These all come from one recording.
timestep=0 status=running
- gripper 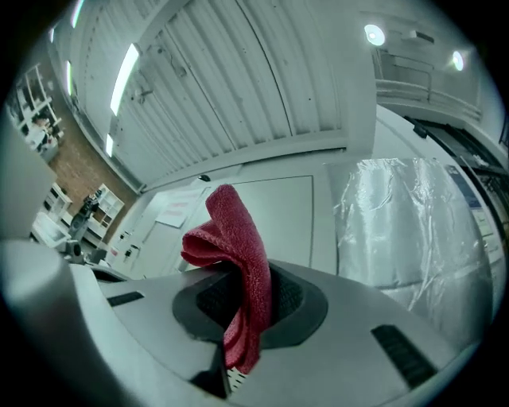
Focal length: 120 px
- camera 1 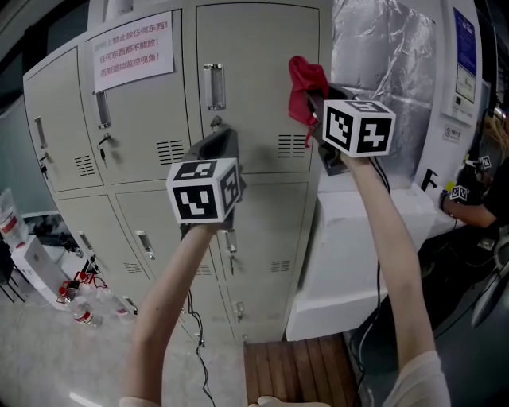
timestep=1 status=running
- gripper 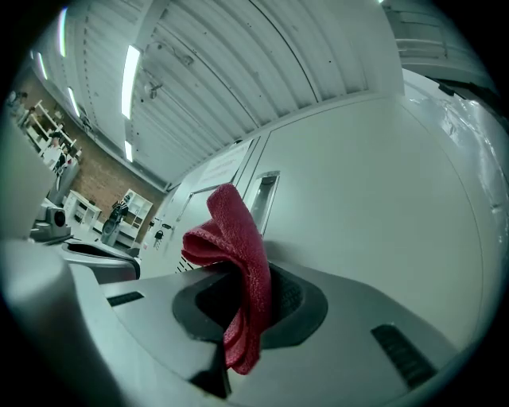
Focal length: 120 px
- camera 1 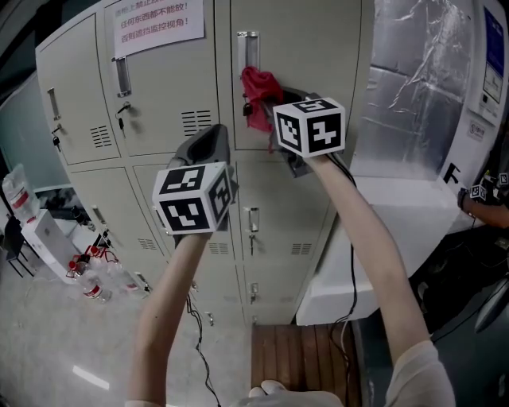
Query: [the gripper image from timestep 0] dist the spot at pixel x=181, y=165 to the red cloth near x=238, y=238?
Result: ~2.560 m
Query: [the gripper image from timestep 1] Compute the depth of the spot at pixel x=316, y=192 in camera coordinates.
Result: ~0.114 m
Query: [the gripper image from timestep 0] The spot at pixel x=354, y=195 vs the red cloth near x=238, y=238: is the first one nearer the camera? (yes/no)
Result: no
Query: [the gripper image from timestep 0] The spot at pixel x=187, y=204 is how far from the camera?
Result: ~0.353 m
